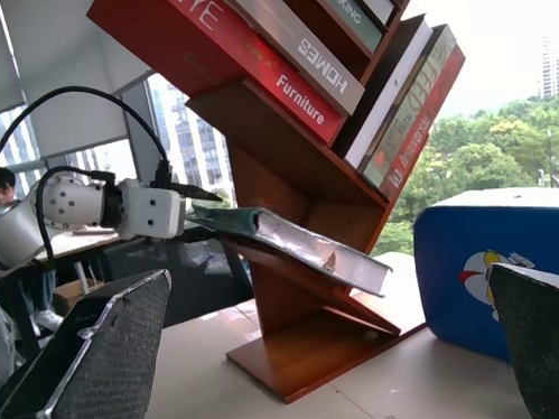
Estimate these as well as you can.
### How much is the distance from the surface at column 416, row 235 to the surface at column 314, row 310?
about 225 mm

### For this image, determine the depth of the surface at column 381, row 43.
about 464 mm

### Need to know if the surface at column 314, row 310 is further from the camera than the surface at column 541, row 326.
yep

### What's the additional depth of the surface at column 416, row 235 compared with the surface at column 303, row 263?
about 90 mm

